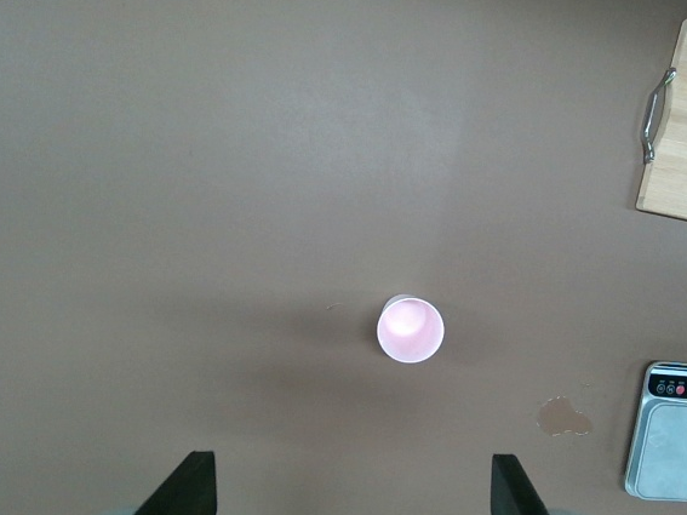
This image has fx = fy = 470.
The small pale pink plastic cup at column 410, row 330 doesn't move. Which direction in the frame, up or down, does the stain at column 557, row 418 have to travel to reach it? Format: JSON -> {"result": "up"}
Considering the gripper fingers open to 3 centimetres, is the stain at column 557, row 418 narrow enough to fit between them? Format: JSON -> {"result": false}
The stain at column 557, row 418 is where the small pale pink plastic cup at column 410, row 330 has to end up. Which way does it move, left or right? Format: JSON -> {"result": "right"}
